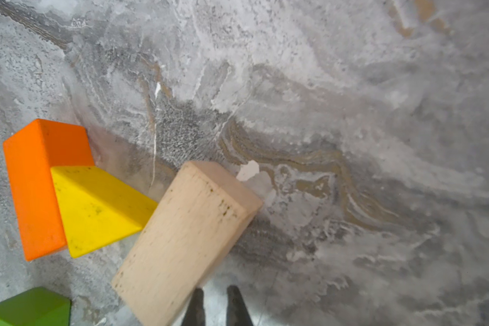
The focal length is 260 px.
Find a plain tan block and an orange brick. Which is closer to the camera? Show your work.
Plain tan block: at (208, 207), depth ≈ 9.1 cm
Orange brick: at (48, 144), depth ≈ 12.6 cm
Compare the depths: 9.1 < 12.6
Answer: plain tan block
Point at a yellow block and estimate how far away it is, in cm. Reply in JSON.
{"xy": [105, 210], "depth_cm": 10.7}
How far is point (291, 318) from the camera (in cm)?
10.7
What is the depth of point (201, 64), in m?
0.127
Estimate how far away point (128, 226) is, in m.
0.104
